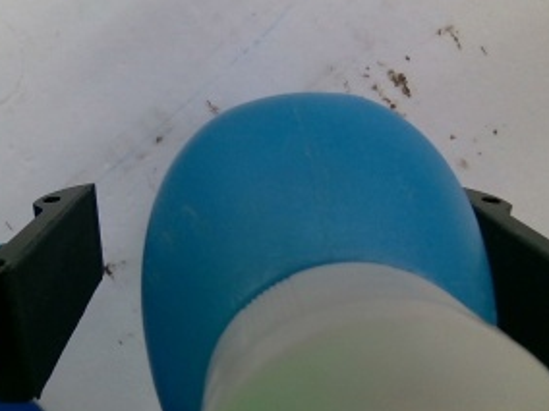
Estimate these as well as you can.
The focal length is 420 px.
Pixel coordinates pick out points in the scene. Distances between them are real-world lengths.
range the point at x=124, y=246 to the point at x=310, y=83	12.9 cm
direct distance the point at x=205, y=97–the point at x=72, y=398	18.6 cm
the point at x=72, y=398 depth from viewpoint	23.0 cm
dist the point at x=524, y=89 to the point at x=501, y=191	5.2 cm
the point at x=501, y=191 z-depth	23.3 cm
